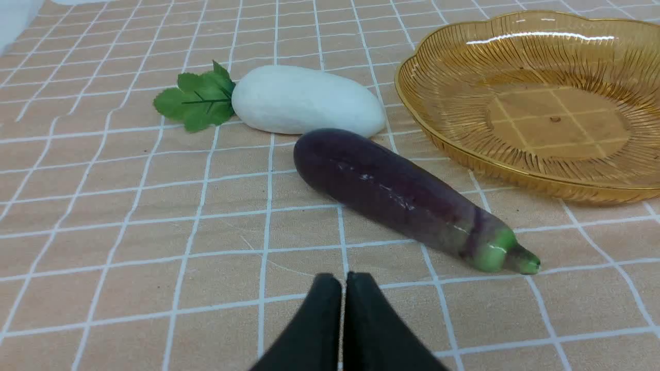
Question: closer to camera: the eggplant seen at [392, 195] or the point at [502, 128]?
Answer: From the camera's viewpoint, the closer of the eggplant seen at [392, 195] and the point at [502, 128] is the eggplant seen at [392, 195].

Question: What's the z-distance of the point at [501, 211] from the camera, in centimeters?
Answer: Relative to the camera, the point at [501, 211] sits at a depth of 29.4 cm.

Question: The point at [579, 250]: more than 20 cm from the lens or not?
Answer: yes

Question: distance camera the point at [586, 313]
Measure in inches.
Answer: The point at [586, 313] lies at roughly 9.5 in from the camera.

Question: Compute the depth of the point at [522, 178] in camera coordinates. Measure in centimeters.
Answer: The depth of the point at [522, 178] is 28.8 cm.

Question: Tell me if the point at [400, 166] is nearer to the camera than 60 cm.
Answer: yes

